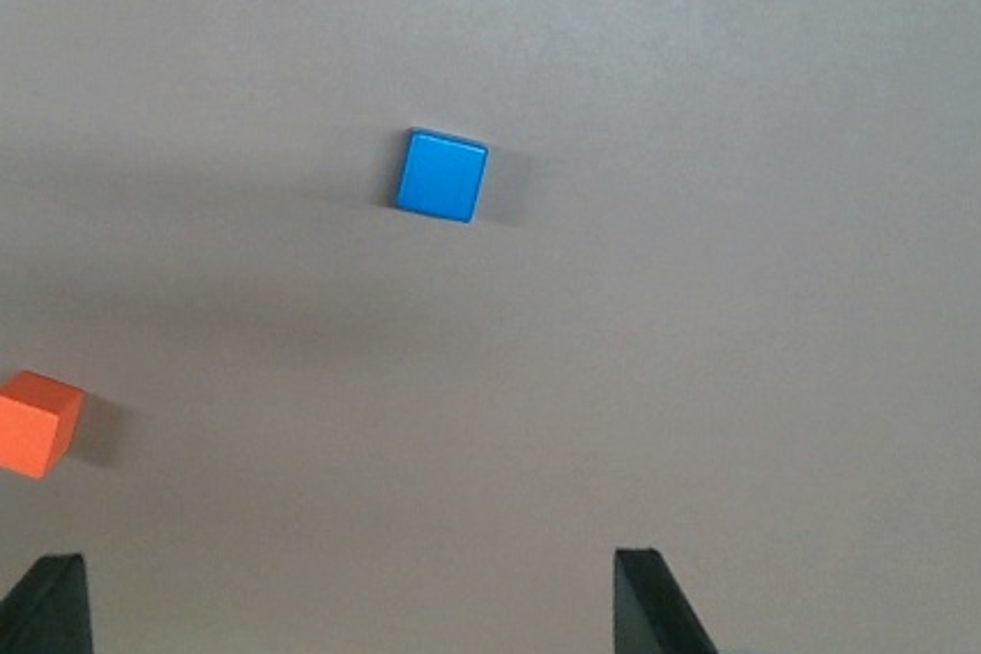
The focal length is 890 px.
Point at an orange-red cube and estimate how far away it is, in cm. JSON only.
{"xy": [28, 422], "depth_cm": 60.3}
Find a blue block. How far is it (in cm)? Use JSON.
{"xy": [443, 173], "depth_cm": 56.9}
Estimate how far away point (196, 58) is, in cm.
60.2
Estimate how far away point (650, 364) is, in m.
0.638
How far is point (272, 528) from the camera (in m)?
0.669
